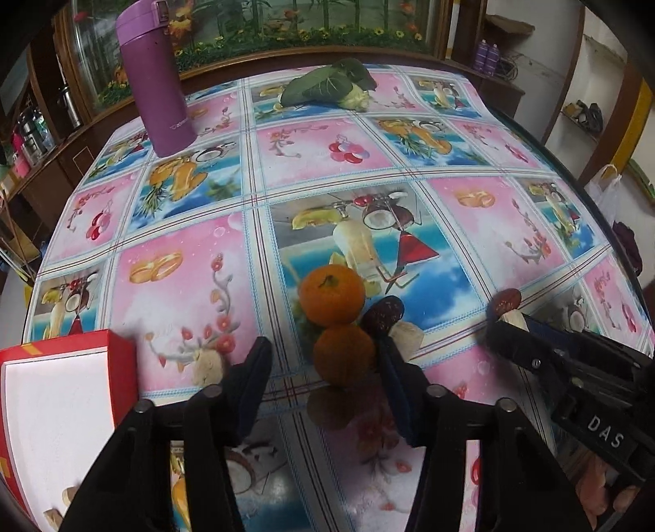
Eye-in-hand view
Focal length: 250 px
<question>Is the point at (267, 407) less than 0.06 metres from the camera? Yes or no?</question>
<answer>no</answer>
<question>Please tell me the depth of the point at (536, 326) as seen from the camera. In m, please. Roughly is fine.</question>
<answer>0.12</answer>
